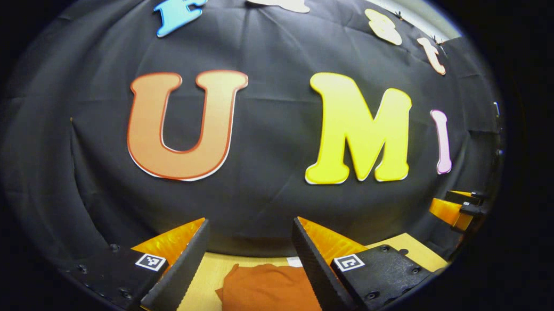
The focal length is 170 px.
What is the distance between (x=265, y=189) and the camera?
404 millimetres

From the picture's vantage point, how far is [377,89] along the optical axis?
1.455 ft

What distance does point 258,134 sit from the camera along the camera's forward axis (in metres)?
0.397

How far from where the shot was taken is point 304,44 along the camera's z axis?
0.404m

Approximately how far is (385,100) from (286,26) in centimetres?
41.2

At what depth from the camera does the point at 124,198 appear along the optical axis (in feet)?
1.142

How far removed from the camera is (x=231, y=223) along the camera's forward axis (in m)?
0.402

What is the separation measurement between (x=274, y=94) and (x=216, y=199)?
1.087 ft

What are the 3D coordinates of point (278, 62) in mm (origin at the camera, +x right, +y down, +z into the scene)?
(11, -284, 397)

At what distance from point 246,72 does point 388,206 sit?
0.646 metres

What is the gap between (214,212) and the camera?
39.2 cm

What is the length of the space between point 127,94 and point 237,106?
1.165ft

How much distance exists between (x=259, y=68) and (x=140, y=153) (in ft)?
1.353

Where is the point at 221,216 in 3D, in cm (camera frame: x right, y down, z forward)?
(-13.7, 18.1, 39.6)

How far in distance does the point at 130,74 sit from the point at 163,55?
12.9cm

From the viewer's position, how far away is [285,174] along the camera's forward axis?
408 millimetres

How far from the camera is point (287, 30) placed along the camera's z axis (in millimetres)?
395

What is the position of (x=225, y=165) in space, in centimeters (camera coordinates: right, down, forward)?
(-12.1, 2.8, 38.8)
